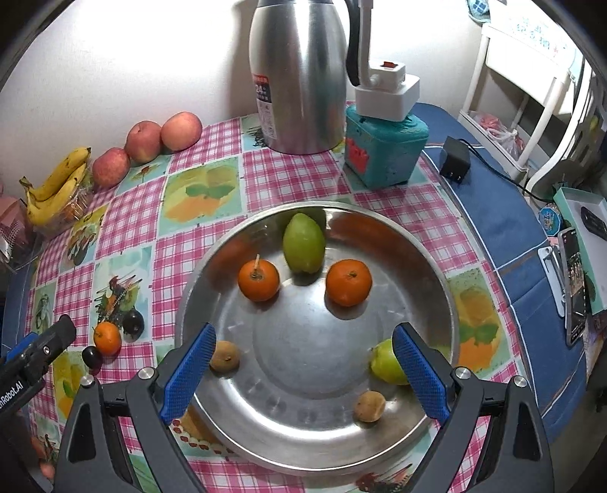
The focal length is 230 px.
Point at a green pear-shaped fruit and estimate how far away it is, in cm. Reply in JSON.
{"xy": [304, 243], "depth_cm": 19.6}
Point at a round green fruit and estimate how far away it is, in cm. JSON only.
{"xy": [386, 364], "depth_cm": 15.1}
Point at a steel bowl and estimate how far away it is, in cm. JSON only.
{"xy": [392, 430], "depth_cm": 13.7}
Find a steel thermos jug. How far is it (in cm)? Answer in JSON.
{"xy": [300, 76], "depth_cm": 20.5}
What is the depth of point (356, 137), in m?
0.228
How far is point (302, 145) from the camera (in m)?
0.289
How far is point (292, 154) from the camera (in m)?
0.304
